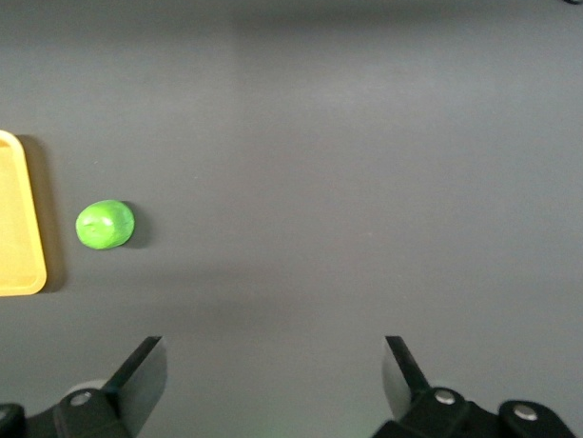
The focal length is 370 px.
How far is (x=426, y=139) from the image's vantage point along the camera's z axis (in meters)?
0.566

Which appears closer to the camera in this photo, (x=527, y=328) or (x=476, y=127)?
(x=476, y=127)

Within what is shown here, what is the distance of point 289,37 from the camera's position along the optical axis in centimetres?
54.8

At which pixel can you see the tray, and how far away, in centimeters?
[9,218], 61.0 centimeters

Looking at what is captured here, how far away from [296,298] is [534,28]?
1.789 ft

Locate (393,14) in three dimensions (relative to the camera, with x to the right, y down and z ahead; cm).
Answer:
(15.0, -30.0, 53.8)

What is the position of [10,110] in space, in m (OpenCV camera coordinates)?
(-0.447, -0.172, 0.581)

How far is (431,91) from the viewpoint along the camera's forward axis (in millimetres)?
554

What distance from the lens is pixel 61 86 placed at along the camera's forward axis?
572 millimetres

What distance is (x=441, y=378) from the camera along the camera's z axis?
63.3 centimetres

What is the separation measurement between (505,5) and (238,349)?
2.233ft

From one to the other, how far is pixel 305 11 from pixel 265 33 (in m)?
0.067

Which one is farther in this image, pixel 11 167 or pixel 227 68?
pixel 11 167

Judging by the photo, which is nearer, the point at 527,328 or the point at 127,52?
the point at 127,52

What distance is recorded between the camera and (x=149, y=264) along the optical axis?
0.617m

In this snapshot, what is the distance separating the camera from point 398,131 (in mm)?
566

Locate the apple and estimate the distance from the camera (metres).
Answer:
(106, 224), 0.539 metres

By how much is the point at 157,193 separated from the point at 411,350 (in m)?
0.500

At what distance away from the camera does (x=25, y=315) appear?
641 millimetres
